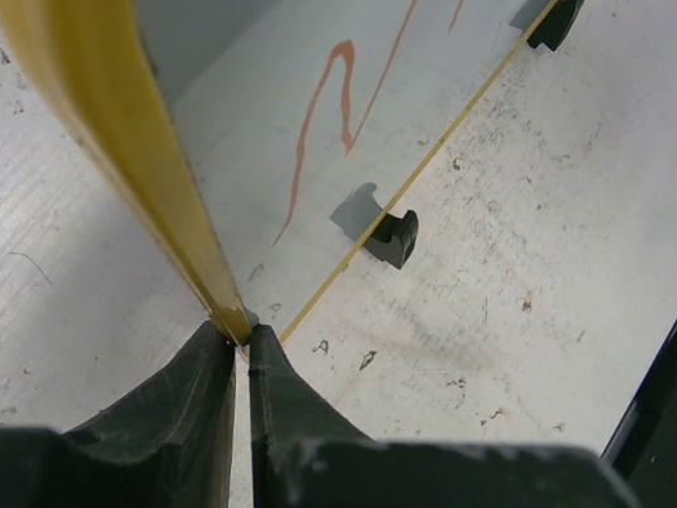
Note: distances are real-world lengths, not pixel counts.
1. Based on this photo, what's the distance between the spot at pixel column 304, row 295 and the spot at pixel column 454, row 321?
81mm.
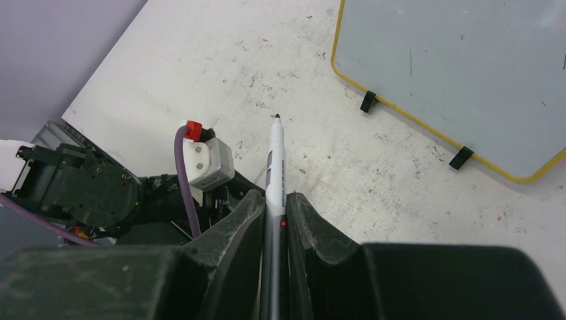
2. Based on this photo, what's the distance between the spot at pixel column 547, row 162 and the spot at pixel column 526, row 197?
63mm.
